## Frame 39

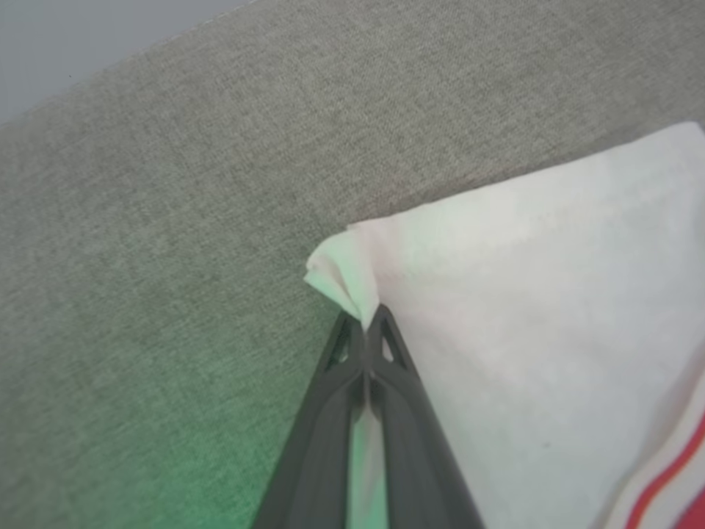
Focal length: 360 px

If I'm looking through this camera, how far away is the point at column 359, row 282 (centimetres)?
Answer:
10.2 centimeters
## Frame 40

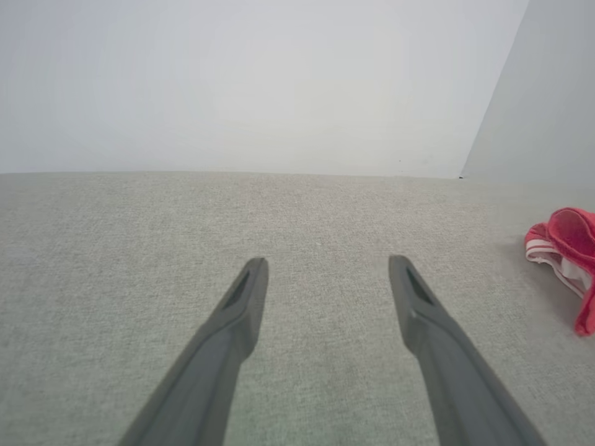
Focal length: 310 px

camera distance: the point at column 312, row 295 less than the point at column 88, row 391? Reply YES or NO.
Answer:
NO
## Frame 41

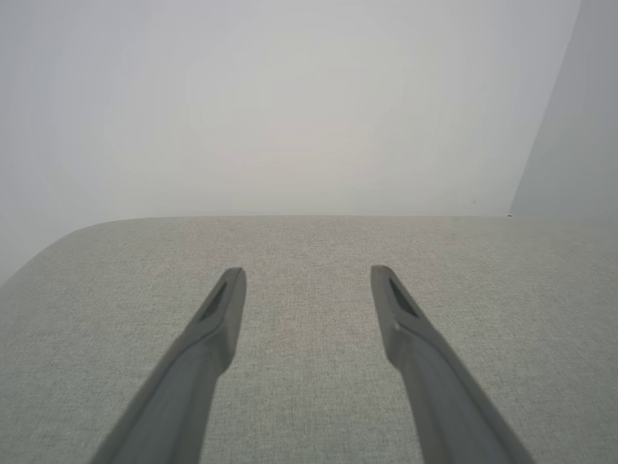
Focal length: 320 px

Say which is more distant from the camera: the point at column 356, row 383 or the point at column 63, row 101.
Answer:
the point at column 63, row 101
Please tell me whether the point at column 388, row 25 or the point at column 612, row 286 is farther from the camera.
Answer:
the point at column 388, row 25
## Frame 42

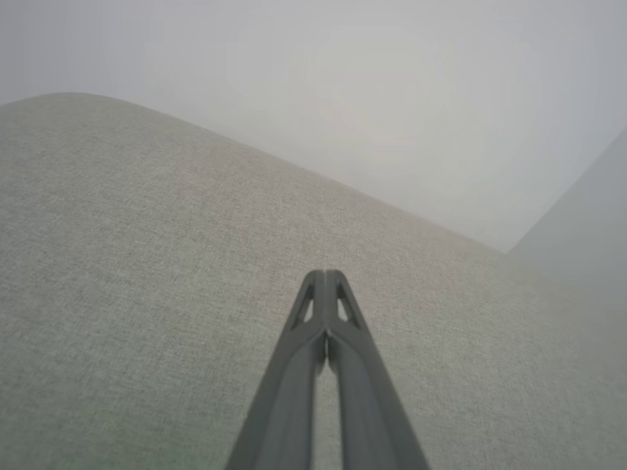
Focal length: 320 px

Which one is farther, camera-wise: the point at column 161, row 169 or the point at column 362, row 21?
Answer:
the point at column 362, row 21
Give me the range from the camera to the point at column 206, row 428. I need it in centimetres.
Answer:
17.3 centimeters
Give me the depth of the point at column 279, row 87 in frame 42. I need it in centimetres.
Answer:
59.6 centimeters
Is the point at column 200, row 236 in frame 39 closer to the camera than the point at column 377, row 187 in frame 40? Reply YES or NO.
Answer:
YES
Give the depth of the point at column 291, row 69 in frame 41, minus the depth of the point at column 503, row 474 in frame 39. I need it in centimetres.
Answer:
49.0 centimeters
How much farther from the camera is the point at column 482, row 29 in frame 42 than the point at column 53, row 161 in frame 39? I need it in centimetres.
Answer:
39.0 centimeters
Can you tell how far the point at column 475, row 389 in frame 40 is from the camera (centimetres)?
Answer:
5.6 centimeters
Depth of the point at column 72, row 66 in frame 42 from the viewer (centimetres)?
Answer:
60.0 centimeters
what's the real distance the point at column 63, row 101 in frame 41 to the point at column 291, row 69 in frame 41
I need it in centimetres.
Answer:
44.1 centimeters
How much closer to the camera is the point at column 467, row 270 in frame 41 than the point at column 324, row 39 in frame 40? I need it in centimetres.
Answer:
12.9 centimeters
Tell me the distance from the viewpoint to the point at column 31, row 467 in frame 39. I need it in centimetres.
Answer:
10.2 centimeters
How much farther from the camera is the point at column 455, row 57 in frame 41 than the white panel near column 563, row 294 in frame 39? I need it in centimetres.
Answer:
48.7 centimeters
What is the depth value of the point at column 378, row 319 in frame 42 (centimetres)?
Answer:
26.8 centimeters
